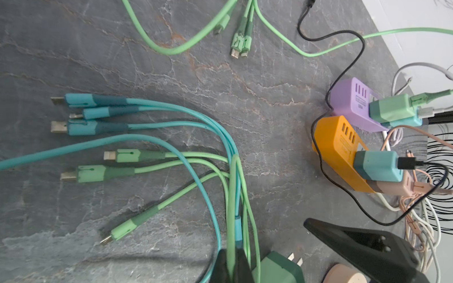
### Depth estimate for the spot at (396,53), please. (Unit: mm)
497 mm.

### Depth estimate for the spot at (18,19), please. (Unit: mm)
112 mm.

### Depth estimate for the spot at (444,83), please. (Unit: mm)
540 mm.

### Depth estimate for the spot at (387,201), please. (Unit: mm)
415 mm.

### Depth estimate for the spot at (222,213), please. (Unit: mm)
179 mm.

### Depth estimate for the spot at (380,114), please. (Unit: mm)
282 mm.

